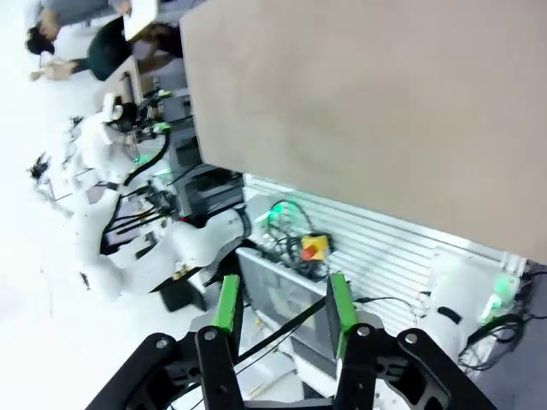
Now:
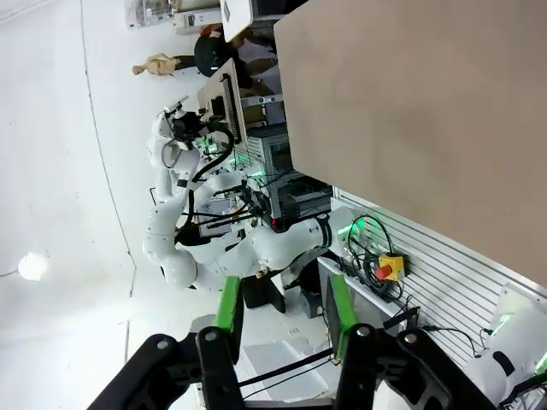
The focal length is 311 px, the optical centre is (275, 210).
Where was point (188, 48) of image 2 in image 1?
[83, 50]
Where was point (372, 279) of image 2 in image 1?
[296, 262]
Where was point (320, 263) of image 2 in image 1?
[241, 254]
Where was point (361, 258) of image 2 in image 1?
[283, 243]
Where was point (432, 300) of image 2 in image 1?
[361, 272]
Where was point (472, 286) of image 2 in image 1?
[400, 254]
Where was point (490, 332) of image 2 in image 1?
[428, 294]
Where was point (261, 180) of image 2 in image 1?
[167, 178]
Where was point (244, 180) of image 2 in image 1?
[149, 180]
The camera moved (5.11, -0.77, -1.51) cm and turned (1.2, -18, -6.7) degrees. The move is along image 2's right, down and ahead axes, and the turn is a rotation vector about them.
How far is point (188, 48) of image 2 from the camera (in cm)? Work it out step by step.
Match in image 1: (83, 50)
Lens distortion: too large to triangulate
Depth by eye ≈ 409.7 cm
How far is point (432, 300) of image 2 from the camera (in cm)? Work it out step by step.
Match in image 1: (361, 272)
Lens distortion: too large to triangulate
Depth by eye ≈ 82.7 cm
